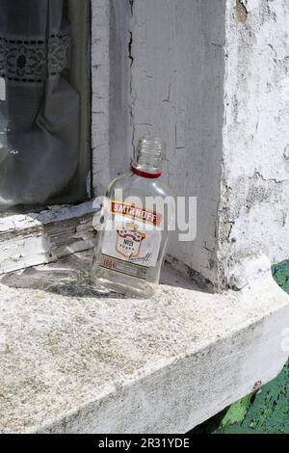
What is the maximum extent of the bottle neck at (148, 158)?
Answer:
3.9 centimetres.
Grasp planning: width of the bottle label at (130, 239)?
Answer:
5.8 centimetres.
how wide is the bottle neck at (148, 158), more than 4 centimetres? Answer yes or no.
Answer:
No.
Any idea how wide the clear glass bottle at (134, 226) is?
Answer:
6.8 centimetres.
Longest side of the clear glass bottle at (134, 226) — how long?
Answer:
16.0 centimetres.
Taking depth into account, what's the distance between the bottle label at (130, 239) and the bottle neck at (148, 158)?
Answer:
8.3 centimetres.
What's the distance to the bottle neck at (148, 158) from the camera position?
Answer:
97.3 centimetres.
